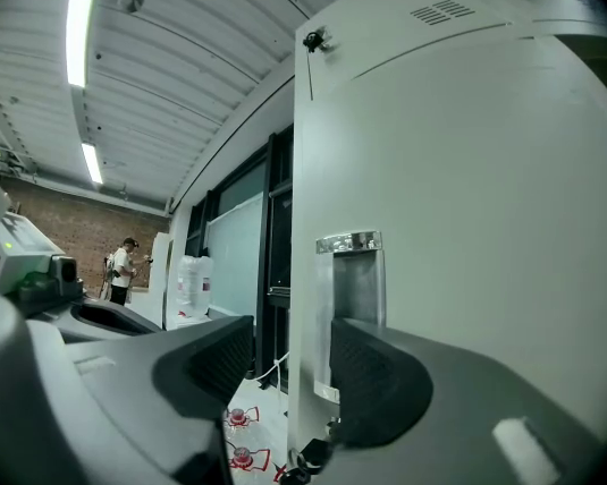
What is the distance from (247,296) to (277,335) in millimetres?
474

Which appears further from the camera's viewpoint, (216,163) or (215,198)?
(215,198)

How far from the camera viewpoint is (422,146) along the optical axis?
0.350ft

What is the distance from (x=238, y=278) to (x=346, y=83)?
1.744 metres

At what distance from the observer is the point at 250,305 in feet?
4.760

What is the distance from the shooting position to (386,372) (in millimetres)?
56

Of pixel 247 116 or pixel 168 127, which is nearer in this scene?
pixel 247 116

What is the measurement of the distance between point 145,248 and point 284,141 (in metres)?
3.997

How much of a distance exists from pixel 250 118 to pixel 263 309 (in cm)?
172.4

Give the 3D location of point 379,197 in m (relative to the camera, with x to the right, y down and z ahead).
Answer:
(0.055, -0.032, 0.117)

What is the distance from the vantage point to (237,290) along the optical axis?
1.633m

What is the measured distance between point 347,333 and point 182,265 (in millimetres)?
1403

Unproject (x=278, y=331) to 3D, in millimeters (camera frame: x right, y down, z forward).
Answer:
(-183, 687, 1231)

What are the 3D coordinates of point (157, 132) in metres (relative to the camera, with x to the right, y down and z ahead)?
(-1.887, -1.436, 1.522)

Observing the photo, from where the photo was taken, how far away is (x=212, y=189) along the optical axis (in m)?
2.608

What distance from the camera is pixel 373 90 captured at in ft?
0.418

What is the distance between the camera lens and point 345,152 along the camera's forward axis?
0.133 metres

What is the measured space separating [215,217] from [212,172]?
2.367ft

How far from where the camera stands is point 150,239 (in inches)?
125.77

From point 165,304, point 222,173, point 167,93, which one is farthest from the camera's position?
point 165,304

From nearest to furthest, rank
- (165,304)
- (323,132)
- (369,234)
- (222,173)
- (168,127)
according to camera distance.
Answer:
1. (369,234)
2. (323,132)
3. (168,127)
4. (222,173)
5. (165,304)

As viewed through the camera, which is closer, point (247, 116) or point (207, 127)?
point (247, 116)

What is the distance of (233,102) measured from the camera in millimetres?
1382
